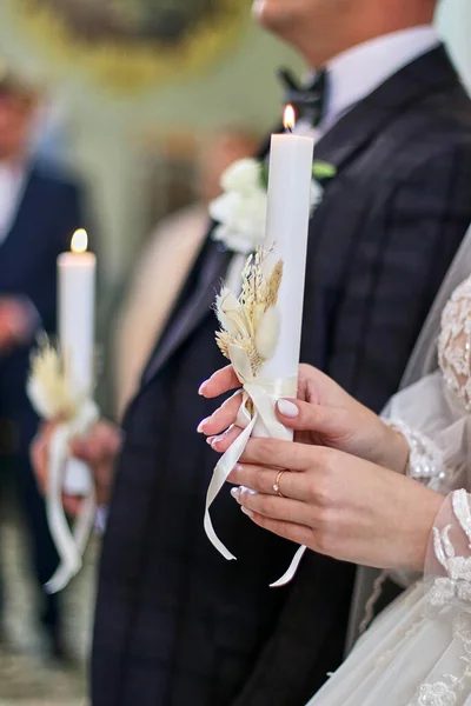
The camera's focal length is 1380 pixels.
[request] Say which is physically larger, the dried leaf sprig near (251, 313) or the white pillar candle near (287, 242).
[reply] the white pillar candle
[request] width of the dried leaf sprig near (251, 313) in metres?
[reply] roughly 0.05 metres
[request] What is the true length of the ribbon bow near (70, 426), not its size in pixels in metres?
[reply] roughly 0.27 metres
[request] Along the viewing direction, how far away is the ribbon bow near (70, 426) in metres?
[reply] roughly 1.49 metres
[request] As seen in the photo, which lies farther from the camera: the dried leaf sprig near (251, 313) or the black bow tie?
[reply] the black bow tie
